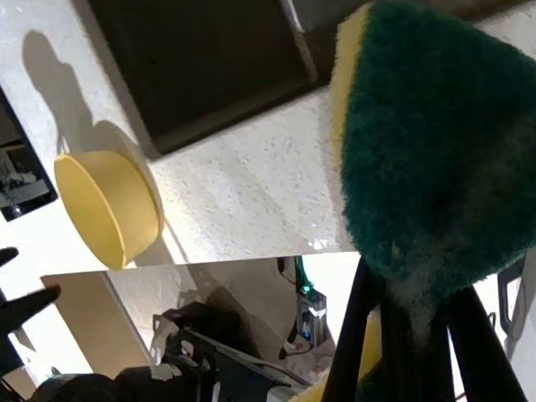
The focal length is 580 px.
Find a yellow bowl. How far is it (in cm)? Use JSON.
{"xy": [105, 192], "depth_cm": 51.8}
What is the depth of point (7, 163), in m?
0.915
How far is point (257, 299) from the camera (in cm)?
243.7
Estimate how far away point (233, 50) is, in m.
0.581
